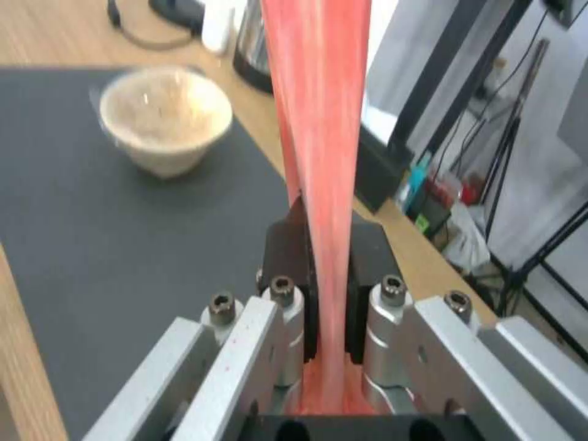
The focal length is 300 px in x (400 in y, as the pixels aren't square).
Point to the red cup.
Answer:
[318, 123]

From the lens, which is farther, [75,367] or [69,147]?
[69,147]

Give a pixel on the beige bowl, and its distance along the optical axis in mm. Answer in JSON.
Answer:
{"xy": [164, 118], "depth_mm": 499}

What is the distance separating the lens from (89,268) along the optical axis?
1.107ft

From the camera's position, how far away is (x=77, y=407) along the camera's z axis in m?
0.267

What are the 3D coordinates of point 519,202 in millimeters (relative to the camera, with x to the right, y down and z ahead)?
(1876, -110, 2470)

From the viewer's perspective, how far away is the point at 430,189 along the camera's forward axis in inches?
43.71

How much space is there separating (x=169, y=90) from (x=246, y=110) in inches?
7.96

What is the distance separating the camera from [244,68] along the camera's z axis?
0.733 metres

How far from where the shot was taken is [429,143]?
4.134ft

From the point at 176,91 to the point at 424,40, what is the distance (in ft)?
2.078

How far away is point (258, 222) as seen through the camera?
49.1 centimetres

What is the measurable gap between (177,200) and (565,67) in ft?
9.200

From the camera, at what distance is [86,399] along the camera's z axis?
0.895ft

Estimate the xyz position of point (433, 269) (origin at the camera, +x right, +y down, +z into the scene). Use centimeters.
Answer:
(29.7, 7.9, 63.2)

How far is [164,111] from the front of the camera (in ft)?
1.636

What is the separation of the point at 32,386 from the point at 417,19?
815 mm

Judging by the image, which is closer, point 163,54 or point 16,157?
point 16,157

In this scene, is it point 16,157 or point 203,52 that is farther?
point 203,52
